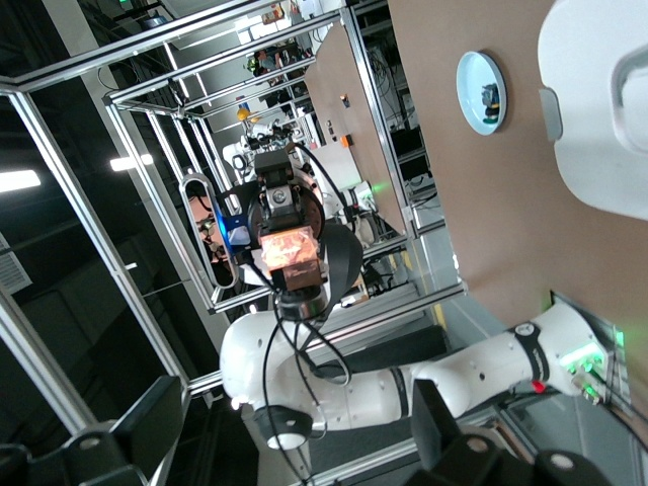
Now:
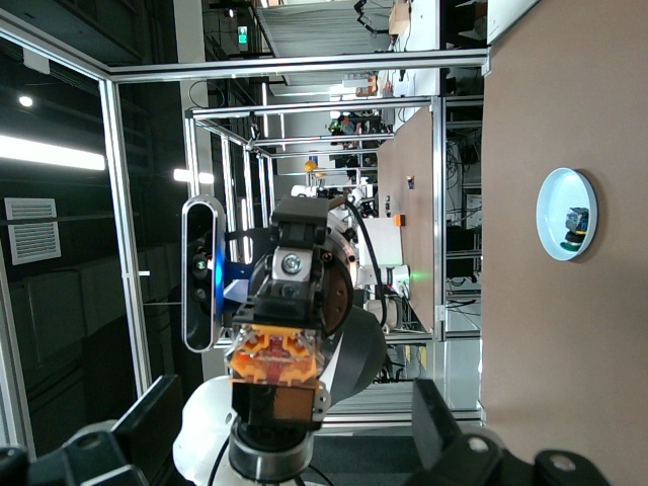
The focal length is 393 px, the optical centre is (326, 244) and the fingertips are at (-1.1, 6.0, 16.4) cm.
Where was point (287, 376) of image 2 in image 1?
[300, 257]
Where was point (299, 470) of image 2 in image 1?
[323, 309]
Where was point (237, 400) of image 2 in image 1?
[277, 281]
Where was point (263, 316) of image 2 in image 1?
[275, 228]
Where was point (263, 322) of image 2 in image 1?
[277, 231]
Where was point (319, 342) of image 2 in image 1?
[311, 234]
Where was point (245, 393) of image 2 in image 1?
[280, 274]
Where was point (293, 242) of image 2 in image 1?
[274, 183]
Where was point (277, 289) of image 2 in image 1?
[276, 213]
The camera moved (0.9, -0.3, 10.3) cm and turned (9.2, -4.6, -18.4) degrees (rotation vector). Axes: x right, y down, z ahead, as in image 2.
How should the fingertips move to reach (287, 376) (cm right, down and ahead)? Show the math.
In image 1: (300, 257)
Lens distortion: small
Without the rotation = (300, 257) rotated by (-9.2, 4.6, 18.4) degrees = (318, 316)
Shift in y = 316 − 376 = -60 px
Pixels from centre = 316 − 244 = 72 px
Depth = (focal length × move down − pixels from centre × move ahead) ÷ shift = (393 × (-0.3) − 72 × 10.3) ÷ (-60) = (-117.9 − 741.6) ÷ (-60) = -859.5 ÷ (-60) = 14.3 cm
Right of the camera = (x − centre x) × depth ÷ focal length = (287 − 326) × 14.3 ÷ 393 = -1.4 cm
Down from the camera = (y − centre y) × depth ÷ focal length = (376 − 244) × 14.3 ÷ 393 = 4.8 cm
Offset = (right, down, depth) − fingertips = (-1.4, 4.8, 14.3) − (-1.1, 6.0, 16.4) = (-0.3, -1.2, -2.1) cm
Would the fingertips close on that exact spot? maybe
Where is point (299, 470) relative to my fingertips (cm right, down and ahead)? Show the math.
In image 1: (323, 309)
Lens distortion: small
Without the rotation = (323, 309) rotated by (-9.2, 4.6, 18.4) degrees = (323, 376)
Shift in y = 376 − 470 = -94 px
Pixels from centre = 376 − 244 = 132 px
Depth = (focal length × move down − pixels from centre × move ahead) ÷ shift = (393 × (-0.3) − 132 × 10.3) ÷ (-94) = (-117.9 − 1359.6) ÷ (-94) = -1477.5 ÷ (-94) = 15.7 cm
Right of the camera = (x − centre x) × depth ÷ focal length = (299 − 326) × 15.7 ÷ 393 = -1.1 cm
Down from the camera = (y − centre y) × depth ÷ focal length = (470 − 244) × 15.7 ÷ 393 = 9.0 cm
Offset = (right, down, depth) − fingertips = (-1.1, 9.0, 15.7) − (-1.1, 6.0, 16.4) = (0.0, 3.0, -0.7) cm
Would the fingertips close on that exact spot? no
